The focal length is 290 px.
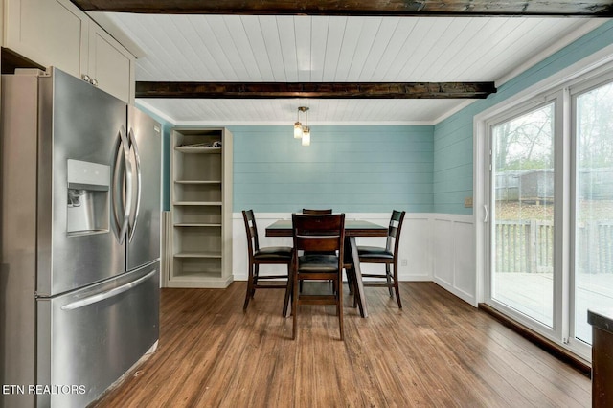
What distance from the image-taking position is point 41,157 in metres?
1.29

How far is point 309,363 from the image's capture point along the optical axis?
2029mm

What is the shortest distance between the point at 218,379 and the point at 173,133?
3250 millimetres

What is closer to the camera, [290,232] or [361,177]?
[290,232]

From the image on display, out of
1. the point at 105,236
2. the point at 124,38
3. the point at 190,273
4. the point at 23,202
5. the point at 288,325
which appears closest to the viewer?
the point at 23,202

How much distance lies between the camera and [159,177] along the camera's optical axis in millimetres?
2168

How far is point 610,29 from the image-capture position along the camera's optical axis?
1.79 m

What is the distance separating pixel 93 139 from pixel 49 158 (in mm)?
249

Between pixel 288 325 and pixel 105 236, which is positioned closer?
pixel 105 236

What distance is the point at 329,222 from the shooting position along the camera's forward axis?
7.73 ft

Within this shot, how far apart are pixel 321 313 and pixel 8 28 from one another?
9.73 feet

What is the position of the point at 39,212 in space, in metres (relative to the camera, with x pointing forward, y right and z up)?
(1.29, -1.20, -0.04)

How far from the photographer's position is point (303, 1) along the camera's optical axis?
5.21 feet

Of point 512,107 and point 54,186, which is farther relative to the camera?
point 512,107

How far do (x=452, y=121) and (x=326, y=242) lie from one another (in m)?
2.64

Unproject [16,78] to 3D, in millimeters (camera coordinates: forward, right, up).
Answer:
(1285, -1293, 562)

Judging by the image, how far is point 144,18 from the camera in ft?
6.28

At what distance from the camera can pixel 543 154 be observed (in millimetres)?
2420

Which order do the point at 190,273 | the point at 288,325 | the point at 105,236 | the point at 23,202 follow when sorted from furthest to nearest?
1. the point at 190,273
2. the point at 288,325
3. the point at 105,236
4. the point at 23,202

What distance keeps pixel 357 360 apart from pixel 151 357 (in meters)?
1.50

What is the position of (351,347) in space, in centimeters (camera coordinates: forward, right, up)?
(226, 35, -112)

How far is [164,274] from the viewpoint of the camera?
394 centimetres

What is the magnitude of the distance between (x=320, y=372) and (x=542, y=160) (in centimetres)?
246
